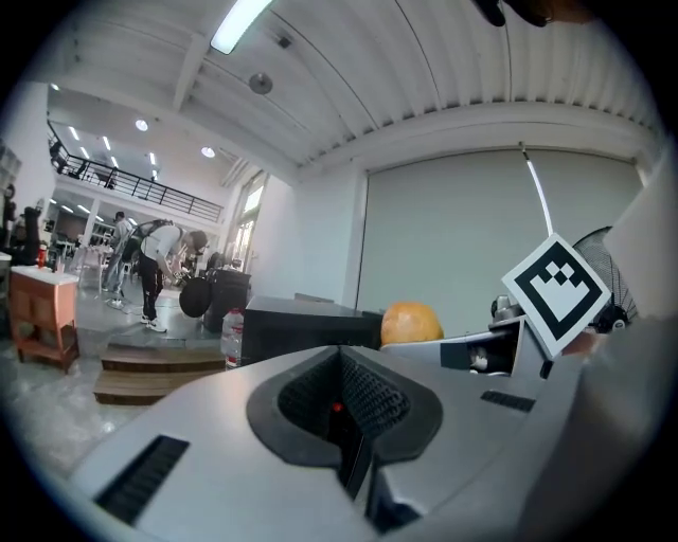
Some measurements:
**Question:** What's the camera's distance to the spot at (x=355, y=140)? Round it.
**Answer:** about 1.8 m

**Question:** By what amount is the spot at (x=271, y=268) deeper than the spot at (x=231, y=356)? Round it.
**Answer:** about 1.2 m

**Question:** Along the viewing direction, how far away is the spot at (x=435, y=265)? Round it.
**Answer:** about 1.3 m

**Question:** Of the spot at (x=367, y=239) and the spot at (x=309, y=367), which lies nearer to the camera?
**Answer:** the spot at (x=309, y=367)

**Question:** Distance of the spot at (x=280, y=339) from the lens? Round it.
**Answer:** about 0.4 m

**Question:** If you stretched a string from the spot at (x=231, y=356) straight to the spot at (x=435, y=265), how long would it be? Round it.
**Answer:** about 2.1 m

